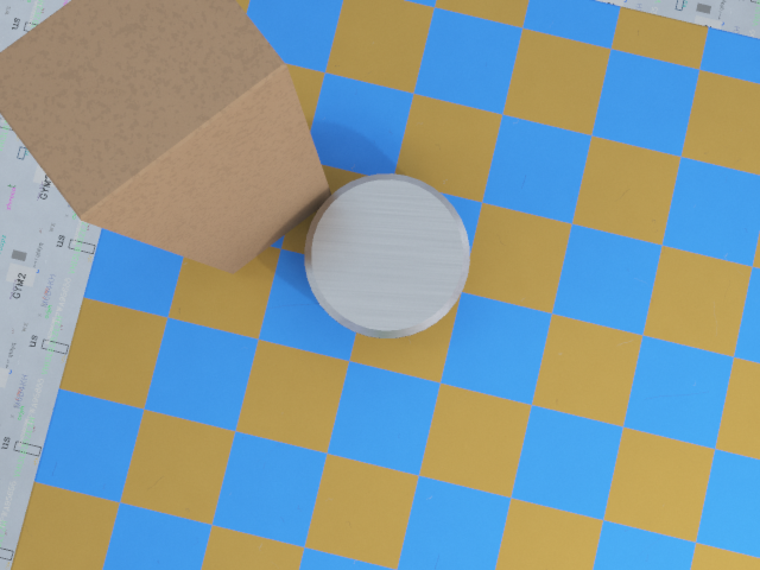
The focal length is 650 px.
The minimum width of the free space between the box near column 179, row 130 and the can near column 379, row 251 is 4 mm.
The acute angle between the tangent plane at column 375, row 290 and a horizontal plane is 0°.
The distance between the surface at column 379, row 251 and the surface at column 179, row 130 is 164 mm.
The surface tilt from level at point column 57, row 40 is 0°.
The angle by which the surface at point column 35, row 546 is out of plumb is 90°.
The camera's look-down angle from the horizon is 87°.
